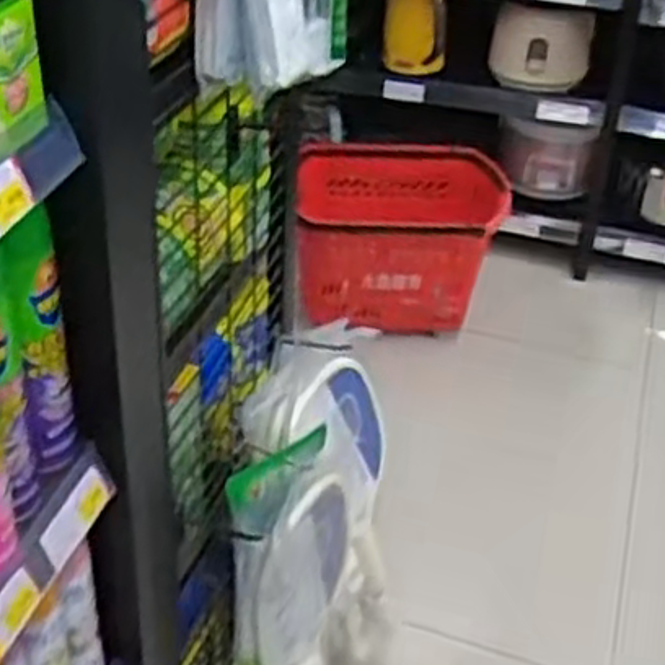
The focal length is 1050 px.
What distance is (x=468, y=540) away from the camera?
7.595ft

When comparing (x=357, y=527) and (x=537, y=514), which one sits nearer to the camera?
(x=357, y=527)

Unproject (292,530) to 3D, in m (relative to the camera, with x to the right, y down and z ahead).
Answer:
(-0.049, 0.232, 1.280)

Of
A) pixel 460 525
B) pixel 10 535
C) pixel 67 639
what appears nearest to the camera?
pixel 10 535

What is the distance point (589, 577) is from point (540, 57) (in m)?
1.113

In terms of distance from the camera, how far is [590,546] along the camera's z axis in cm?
238.2

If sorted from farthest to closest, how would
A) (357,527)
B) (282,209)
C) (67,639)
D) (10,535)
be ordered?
(357,527), (282,209), (67,639), (10,535)

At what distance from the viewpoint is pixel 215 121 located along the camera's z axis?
3.588 feet

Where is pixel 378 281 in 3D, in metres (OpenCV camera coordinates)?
(0.096, -0.110, 2.231)

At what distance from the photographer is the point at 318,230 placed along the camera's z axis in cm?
203.9

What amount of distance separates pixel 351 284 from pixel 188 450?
1.086 m

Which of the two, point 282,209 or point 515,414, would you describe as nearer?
point 282,209

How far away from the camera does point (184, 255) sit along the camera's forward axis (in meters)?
1.037

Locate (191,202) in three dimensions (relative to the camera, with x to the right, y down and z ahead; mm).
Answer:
(-142, -131, 1048)

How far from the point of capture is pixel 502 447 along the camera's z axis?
7.791 feet

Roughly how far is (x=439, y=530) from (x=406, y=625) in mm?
549

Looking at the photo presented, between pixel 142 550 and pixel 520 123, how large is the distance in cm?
157.0

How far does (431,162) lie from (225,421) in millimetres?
1161

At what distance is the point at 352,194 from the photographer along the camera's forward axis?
2.309 meters

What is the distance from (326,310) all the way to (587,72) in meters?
0.767

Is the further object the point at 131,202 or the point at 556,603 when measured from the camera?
the point at 556,603

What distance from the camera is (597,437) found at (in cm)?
240.5

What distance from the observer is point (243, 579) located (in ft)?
4.185
